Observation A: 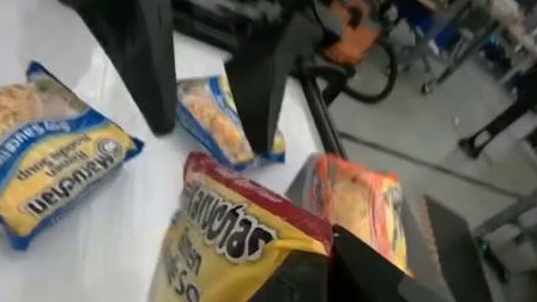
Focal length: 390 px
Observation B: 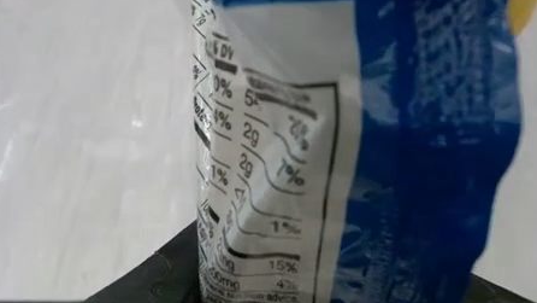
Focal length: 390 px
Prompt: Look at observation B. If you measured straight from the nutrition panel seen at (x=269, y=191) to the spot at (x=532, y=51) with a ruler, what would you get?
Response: 0.21 m.

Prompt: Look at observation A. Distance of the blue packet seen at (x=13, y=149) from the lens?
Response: 0.28 m.

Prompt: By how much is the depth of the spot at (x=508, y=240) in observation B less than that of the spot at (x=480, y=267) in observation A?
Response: 2.16 m.

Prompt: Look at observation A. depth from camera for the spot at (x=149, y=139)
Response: 0.40 m.

